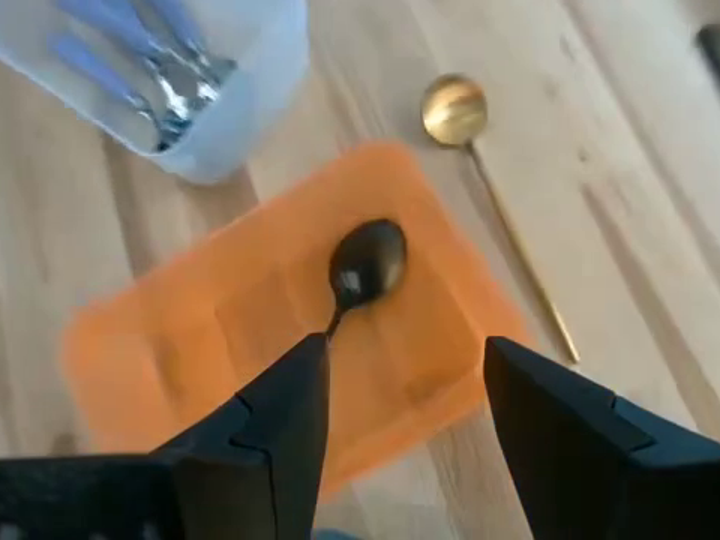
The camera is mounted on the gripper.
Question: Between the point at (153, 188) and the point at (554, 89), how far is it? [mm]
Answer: About 256 mm.

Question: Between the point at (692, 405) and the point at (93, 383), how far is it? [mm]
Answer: About 333 mm.

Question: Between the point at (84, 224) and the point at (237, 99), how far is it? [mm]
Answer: About 135 mm.

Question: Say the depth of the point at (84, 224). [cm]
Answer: About 31.1 cm.

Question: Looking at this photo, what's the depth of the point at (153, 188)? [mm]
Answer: About 310 mm.

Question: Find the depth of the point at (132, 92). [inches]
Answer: About 12.4 in.

